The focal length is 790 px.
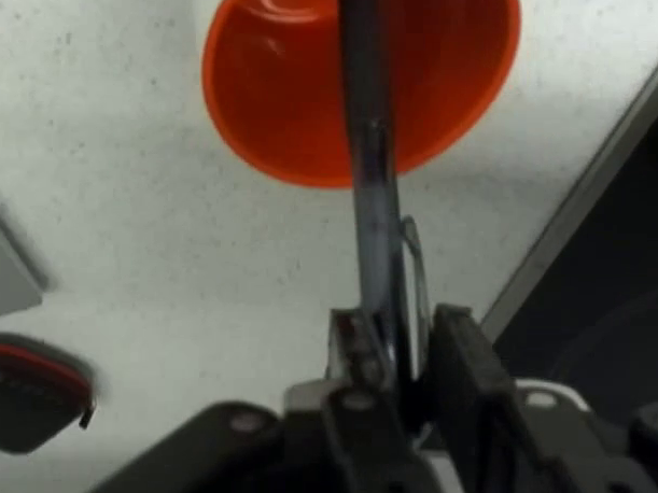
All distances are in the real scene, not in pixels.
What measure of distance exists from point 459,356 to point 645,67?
9.78 inches

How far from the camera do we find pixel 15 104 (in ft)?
1.01

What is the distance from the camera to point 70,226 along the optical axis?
358 mm

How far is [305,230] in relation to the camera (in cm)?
38.8

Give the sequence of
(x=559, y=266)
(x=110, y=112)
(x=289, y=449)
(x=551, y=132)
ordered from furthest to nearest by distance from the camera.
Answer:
(x=559, y=266), (x=551, y=132), (x=110, y=112), (x=289, y=449)

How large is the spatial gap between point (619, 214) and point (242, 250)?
0.18m

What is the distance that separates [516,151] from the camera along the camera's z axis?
372mm

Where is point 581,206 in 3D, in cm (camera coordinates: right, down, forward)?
(12.0, -1.9, 39.5)

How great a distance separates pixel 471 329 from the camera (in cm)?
16.0

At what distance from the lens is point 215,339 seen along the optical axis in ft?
1.44

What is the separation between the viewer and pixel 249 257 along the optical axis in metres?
0.40

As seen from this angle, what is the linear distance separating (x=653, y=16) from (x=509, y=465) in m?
0.26

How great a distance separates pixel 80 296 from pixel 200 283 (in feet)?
0.20

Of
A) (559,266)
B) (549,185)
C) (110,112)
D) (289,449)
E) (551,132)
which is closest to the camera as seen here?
(289,449)

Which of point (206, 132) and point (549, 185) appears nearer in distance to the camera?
point (206, 132)

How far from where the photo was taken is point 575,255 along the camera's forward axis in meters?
0.42

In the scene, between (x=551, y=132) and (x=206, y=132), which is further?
(x=551, y=132)

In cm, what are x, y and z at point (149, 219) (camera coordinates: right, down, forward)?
(-8.4, -1.3, 36.4)

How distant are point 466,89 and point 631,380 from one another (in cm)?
36.1

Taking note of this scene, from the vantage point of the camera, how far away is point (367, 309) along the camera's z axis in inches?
6.93

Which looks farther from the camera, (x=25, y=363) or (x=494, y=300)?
(x=494, y=300)

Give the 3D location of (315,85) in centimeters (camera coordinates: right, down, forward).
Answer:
(-0.5, -5.0, 25.0)

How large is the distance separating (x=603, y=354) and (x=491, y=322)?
0.273 feet
